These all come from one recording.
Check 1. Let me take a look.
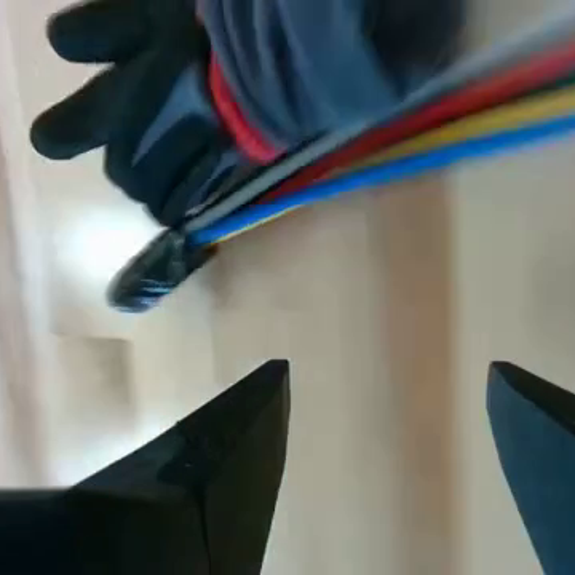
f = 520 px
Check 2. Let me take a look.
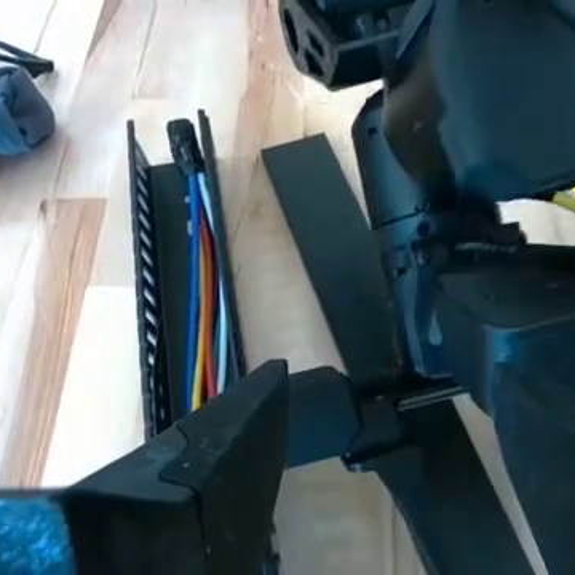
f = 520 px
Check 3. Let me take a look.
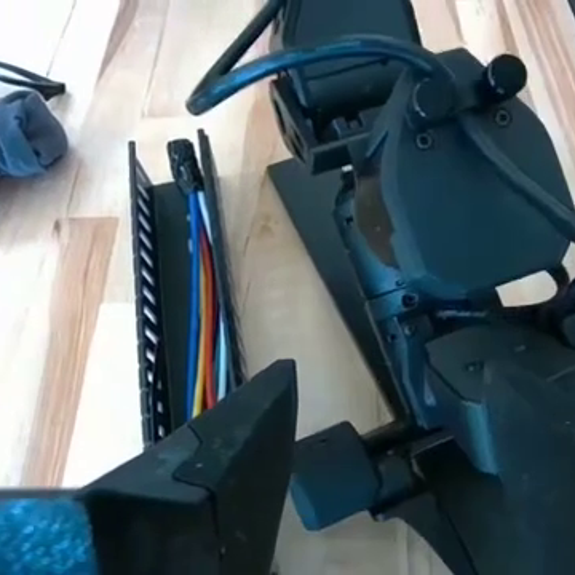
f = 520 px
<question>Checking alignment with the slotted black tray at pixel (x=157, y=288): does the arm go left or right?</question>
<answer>left</answer>
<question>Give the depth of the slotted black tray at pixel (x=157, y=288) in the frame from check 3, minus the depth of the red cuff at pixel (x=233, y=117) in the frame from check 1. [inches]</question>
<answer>8.2 in</answer>
